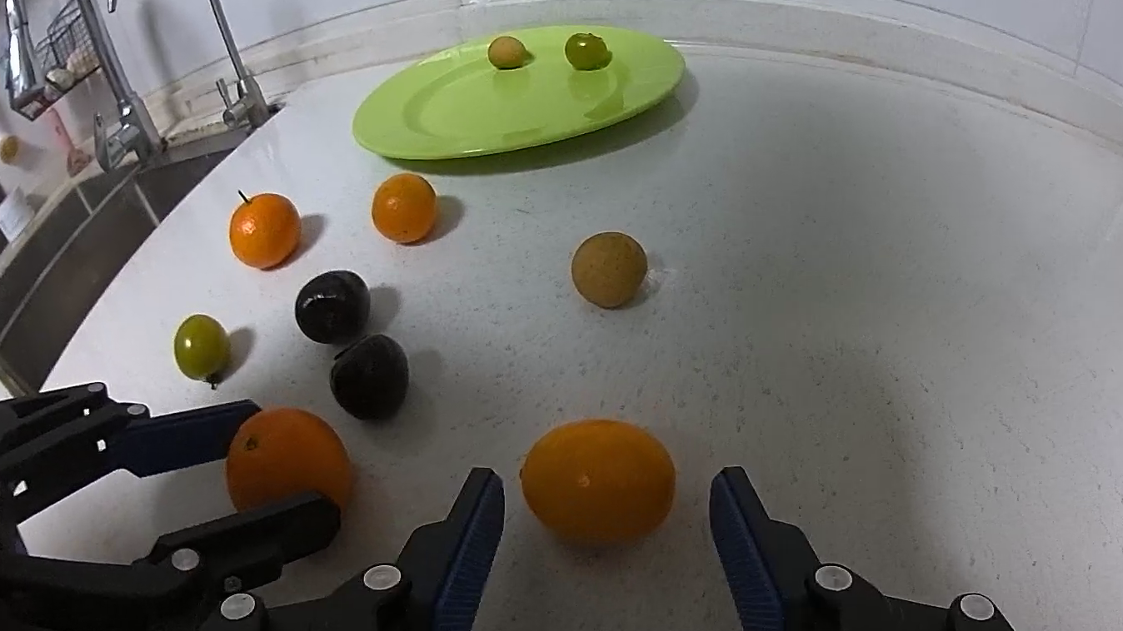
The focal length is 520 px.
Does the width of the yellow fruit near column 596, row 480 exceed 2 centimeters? Yes.
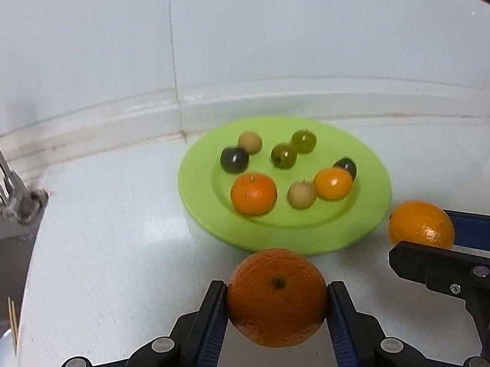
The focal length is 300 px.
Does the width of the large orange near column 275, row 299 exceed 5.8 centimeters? No.
